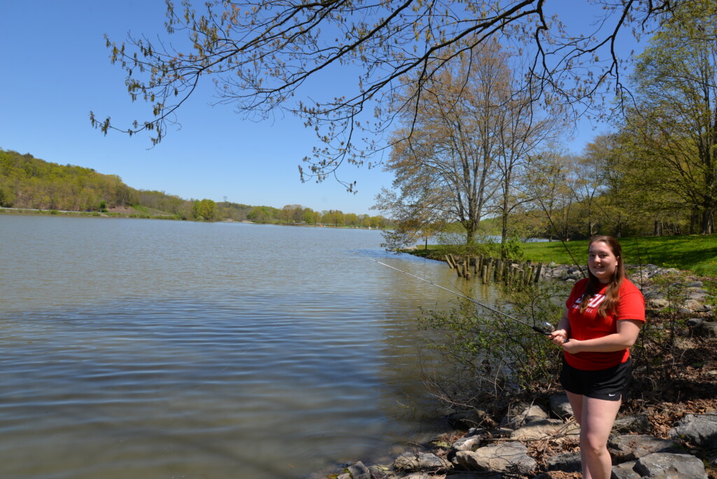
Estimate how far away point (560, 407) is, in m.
4.96
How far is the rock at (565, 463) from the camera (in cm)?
358.4
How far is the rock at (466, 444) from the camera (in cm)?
446.1
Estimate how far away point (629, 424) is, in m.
4.16
